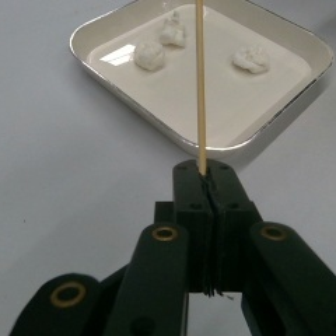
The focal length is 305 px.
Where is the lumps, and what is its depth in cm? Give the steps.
Location: (149, 55)
Edges: (133, 57), (164, 57)
Span in pixels = 164 - 133 = 31 px
Actual span ≈ 2.2 cm
Depth = focal length * actual span / span in pixels = 305 * 2.2 / 31 = 21.6 cm
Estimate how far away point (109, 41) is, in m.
0.24
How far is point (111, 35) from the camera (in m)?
0.24
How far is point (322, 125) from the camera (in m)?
0.20
